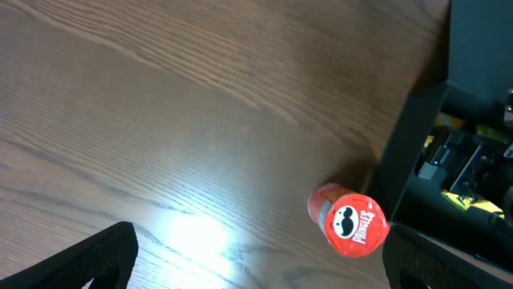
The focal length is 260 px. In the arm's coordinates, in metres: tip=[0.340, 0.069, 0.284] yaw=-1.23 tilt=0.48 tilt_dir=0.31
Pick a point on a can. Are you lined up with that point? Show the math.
Can: at (346, 213)
Spot straight below the gripper: (253, 171)
Offset right in the image ≈ 0.104 m
Offset up in the image ≈ -0.038 m
Image right, in the arm's axes = (cos(yaw), sin(yaw)) = (cos(-1.23), sin(-1.23)) = (0.334, -0.942)
Image up, in the arm's axes = (-sin(yaw), cos(yaw)) = (0.942, 0.334)
Move = offset right * image right + offset up * image up = 0.104 * (0.334, -0.942) + (-0.038) * (0.942, 0.334) = (-0.001, -0.111) m
Goal = tip + move = (0.340, 0.069) + (-0.001, -0.111) = (0.339, -0.042) m
Distance to move = sqrt((-0.001)^2 + (-0.111)^2) = 0.111 m
Lined up (within 0.02 m)? 0.111 >= 0.02, so no
